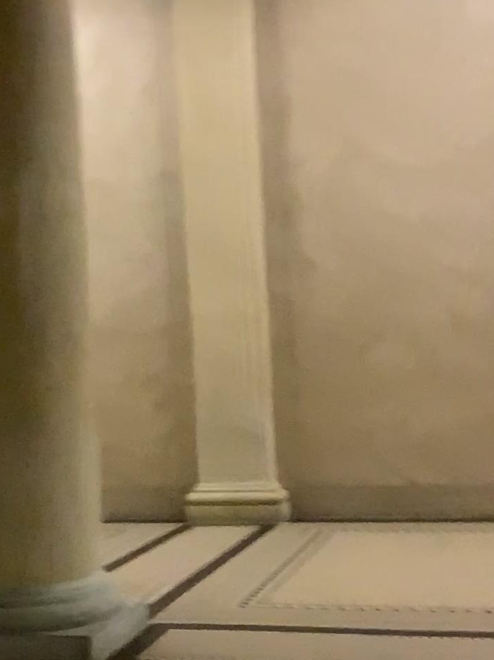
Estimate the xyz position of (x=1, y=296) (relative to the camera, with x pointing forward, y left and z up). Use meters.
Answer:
(4.53, 1.01, 0.13)

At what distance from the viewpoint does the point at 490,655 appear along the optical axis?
4.28 m

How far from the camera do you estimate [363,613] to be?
4.81m

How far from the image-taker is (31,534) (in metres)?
4.46

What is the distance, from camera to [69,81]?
4.60m

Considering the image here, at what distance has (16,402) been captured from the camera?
14.7ft

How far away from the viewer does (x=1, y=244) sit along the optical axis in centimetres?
452

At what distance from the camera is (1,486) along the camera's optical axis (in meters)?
4.50

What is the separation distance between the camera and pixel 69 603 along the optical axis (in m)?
4.45

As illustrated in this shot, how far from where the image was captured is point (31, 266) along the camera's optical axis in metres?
4.47
